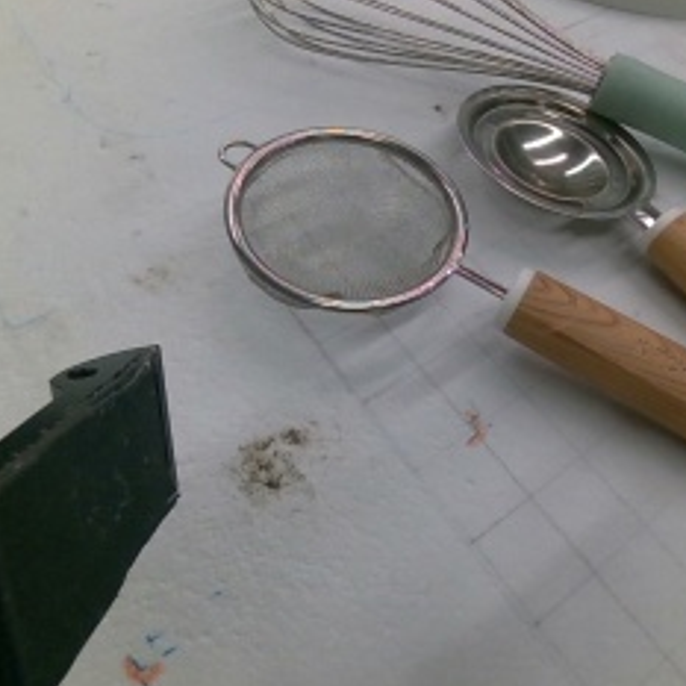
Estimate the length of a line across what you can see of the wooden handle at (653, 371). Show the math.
True size ≈ 2.0 cm
Endpoints: (633, 408), (670, 341)
Size in the image = √((670 - 633)² + (408 - 341)²) = 77 px
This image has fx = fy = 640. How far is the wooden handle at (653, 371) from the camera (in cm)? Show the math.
Depth = focal length · true size / size in the image = 640 · 2.0 / 77 = 16.6 cm
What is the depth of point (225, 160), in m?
0.226
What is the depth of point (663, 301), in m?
0.207
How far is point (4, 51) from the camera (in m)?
0.250
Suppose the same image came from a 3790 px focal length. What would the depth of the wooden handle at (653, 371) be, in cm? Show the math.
Depth = focal length · true size / size in the image = 3790 · 2.0 / 77 = 98.4 cm
